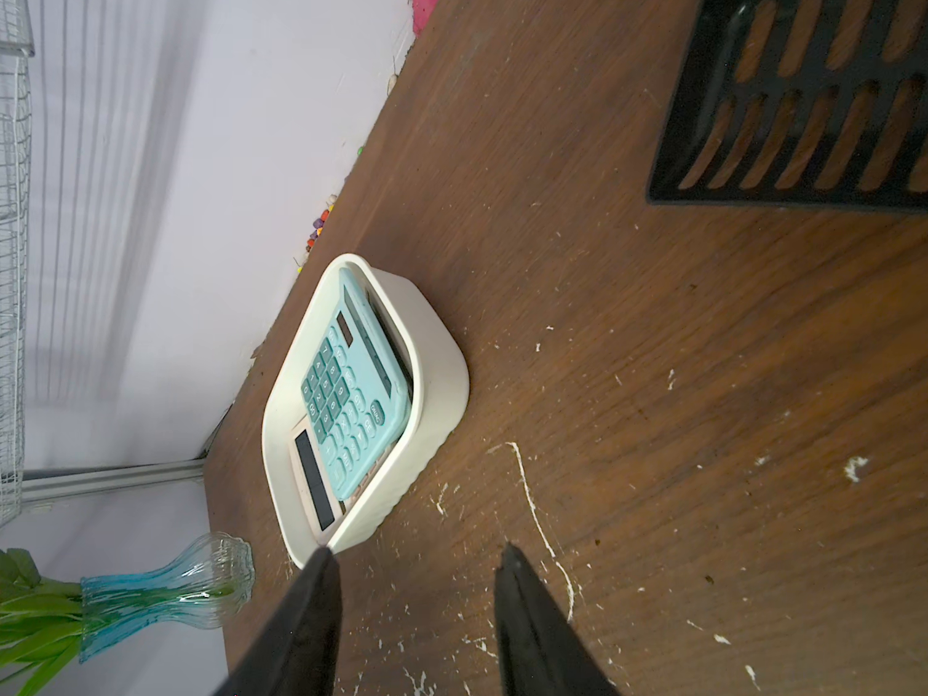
Determine the lateral and vertical displacement of the end effector required to align it with the black slotted scoop in the gripper frame. Round it.
=> right: 17 cm, then up: 9 cm
How far is it, along the gripper's heading, from the fingertips to the angled teal calculator? Round it.
=> 21 cm
sideways offset the angled teal calculator vs gripper
Round it.
=> left: 5 cm
Report the depth value at the black slotted scoop. Round it.
=> 17 cm
